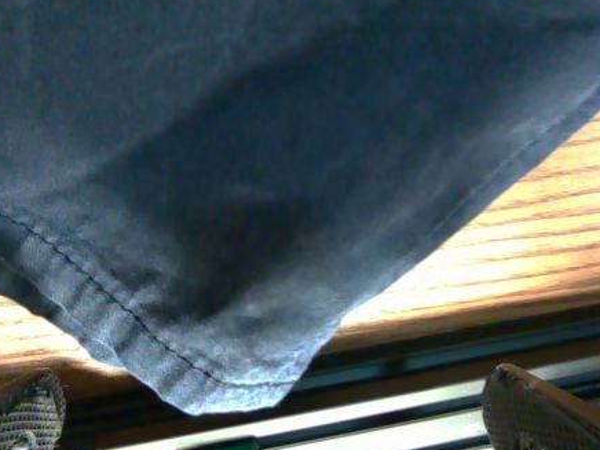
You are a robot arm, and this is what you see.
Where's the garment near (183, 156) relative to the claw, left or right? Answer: Left, that's it.
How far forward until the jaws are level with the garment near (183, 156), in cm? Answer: Roughly 2 centimetres ahead of the tips.
